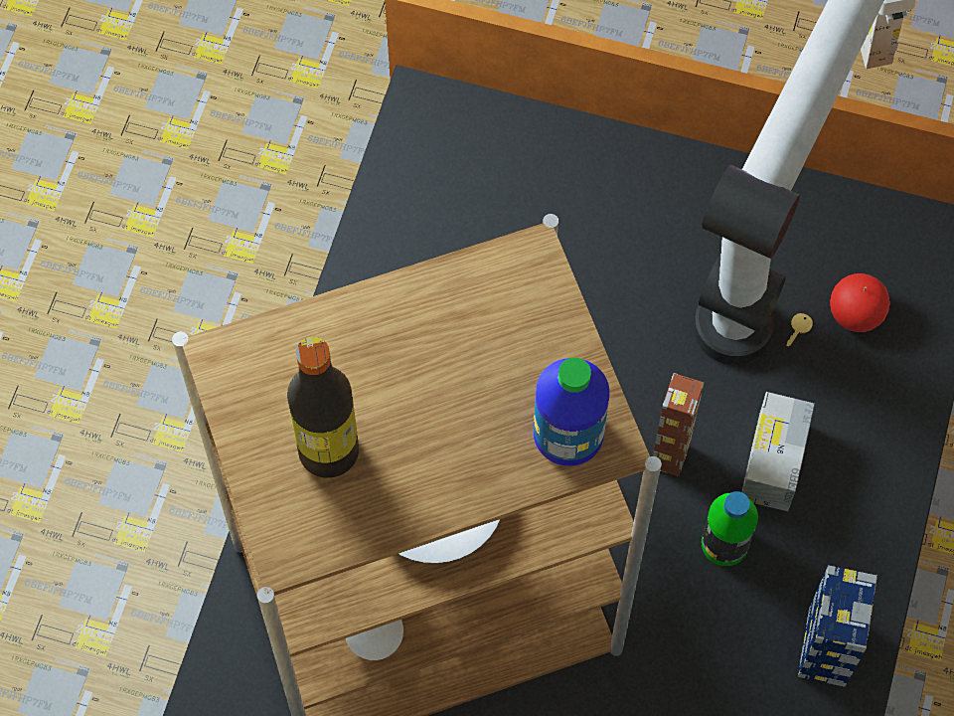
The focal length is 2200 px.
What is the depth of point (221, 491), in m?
2.585
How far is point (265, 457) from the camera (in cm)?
216.2
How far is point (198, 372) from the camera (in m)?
2.200
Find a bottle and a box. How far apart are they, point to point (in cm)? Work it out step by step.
Bottle: pixel (729, 528), depth ≈ 267.3 cm
Box: pixel (777, 450), depth ≈ 275.8 cm
Offset in the image plane ≈ 11.4 cm
Depth offset = 275.8 − 267.3 = 8.5 cm
Total distance = √(offset in the image plane² + depth offset²) = √(11.4² + 8.5²) = 14.2 cm
